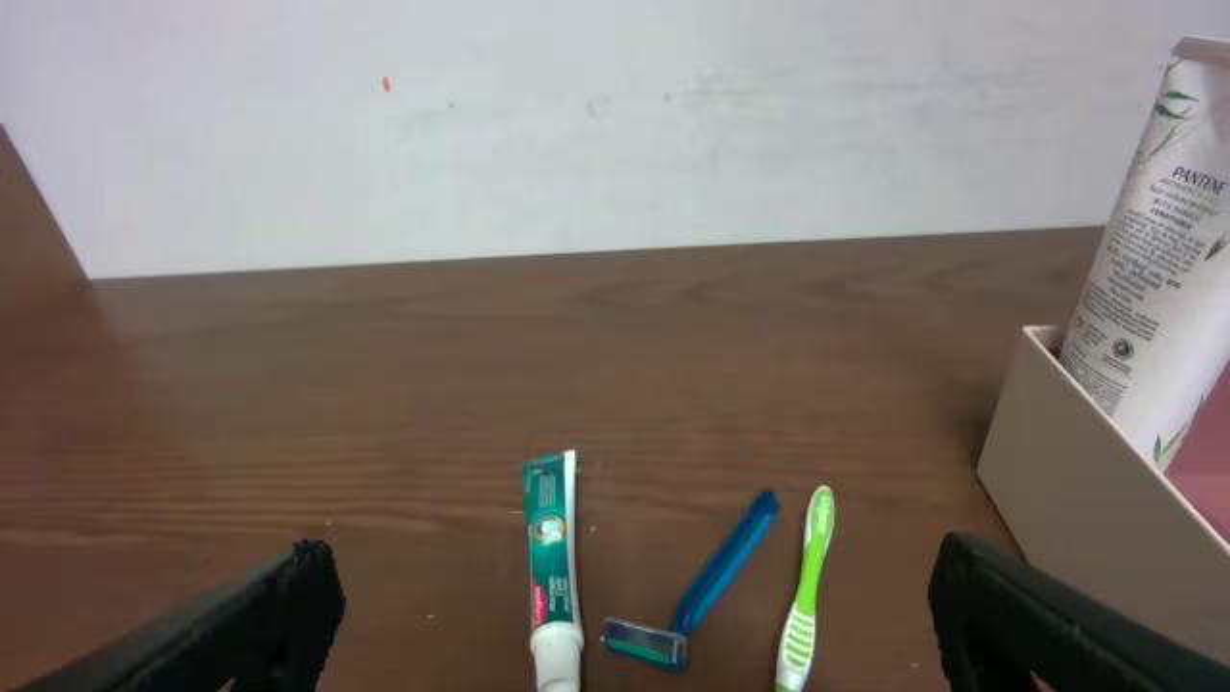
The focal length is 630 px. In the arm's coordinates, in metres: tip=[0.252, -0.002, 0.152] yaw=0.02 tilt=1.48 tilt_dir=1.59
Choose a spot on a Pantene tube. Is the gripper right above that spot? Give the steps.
Pantene tube: at (1146, 345)
Spot straight below the gripper: below the picture
Gap right in the picture ~ 0.196 m
Gap up in the picture ~ 0.133 m
Picture right, in the arm's axes = (cos(yaw), sin(yaw)) = (cos(0.02), sin(0.02)) = (1.000, 0.020)
Picture up, in the arm's axes = (-sin(yaw), cos(yaw)) = (-0.020, 1.000)
Move = gap right * picture right + gap up * picture up = 0.196 * (1.000, 0.020) + 0.133 * (-0.020, 1.000) = (0.193, 0.137) m
New position = tip + move = (0.252, -0.002) + (0.193, 0.137) = (0.445, 0.135) m
Distance to move = sqrt(0.193**2 + 0.137**2) = 0.237 m
Lined up (within 0.02 m)? 0.237 >= 0.02, so no
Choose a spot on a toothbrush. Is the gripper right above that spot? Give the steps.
Toothbrush: at (796, 646)
Spot straight below the gripper: below the picture
Gap right in the picture ~ 0.067 m
Gap up in the picture ~ 0.088 m
Picture right, in the arm's axes = (cos(yaw), sin(yaw)) = (cos(0.02), sin(0.02)) = (1.000, 0.020)
Picture up, in the arm's axes = (-sin(yaw), cos(yaw)) = (-0.020, 1.000)
Move = gap right * picture right + gap up * picture up = 0.067 * (1.000, 0.020) + 0.088 * (-0.020, 1.000) = (0.065, 0.089) m
New position = tip + move = (0.252, -0.002) + (0.065, 0.089) = (0.317, 0.087) m
Distance to move = sqrt(0.065**2 + 0.089**2) = 0.110 m
Lined up (within 0.02 m)? 0.110 >= 0.02, so no
